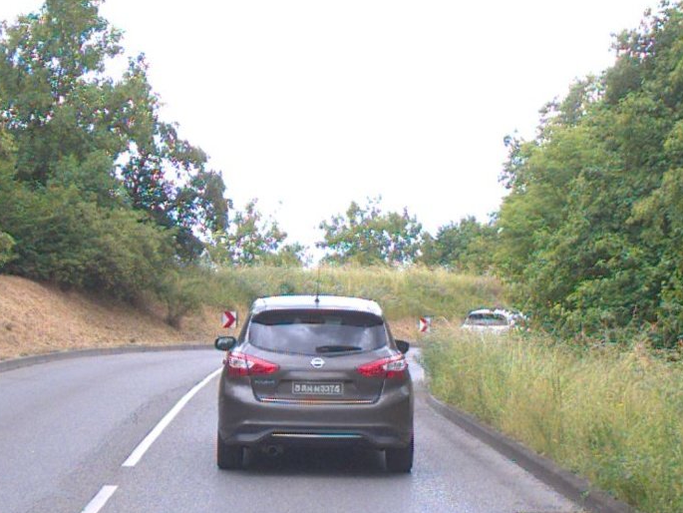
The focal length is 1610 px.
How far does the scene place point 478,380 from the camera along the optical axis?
19.7 m

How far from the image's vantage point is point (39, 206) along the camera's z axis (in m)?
47.1

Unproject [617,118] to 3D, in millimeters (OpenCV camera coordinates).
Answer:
(4001, -1898, 23447)

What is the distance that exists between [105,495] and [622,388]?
4.78 m

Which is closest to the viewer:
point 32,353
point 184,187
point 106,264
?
point 32,353

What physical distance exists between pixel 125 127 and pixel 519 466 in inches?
1641

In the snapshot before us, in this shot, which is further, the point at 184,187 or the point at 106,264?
the point at 184,187

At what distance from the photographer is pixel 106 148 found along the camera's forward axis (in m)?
52.9

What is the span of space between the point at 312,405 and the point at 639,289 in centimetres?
1024

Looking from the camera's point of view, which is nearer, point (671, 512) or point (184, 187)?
point (671, 512)

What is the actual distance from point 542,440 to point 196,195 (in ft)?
149

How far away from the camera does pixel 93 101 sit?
52.0 m

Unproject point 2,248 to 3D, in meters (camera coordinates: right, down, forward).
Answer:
(-9.81, -0.24, 46.40)

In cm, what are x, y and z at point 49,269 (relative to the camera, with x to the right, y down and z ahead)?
(-862, 39, 4732)

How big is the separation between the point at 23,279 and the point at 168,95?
57.0 feet

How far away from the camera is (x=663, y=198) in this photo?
1950 cm

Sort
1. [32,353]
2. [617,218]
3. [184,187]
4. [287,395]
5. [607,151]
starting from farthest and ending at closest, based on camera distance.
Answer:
1. [184,187]
2. [32,353]
3. [607,151]
4. [617,218]
5. [287,395]

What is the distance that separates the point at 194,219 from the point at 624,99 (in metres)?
37.0

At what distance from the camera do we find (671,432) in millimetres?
11094

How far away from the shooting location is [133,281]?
4827 centimetres

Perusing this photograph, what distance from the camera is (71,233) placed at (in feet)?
158

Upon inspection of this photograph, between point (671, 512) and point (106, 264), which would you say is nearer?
point (671, 512)

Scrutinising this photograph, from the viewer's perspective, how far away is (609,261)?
22.7 m
